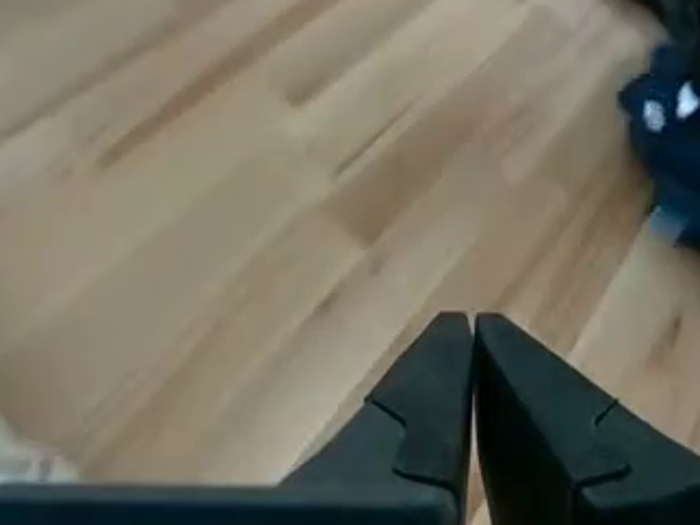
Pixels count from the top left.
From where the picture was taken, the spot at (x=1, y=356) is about 33.4 cm away.
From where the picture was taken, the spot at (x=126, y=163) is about 39.2 cm away.
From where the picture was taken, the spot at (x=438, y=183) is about 44.4 cm away.
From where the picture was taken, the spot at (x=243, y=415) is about 35.1 cm away.
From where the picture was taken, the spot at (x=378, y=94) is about 46.2 cm away.
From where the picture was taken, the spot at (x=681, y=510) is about 4.2 cm away.
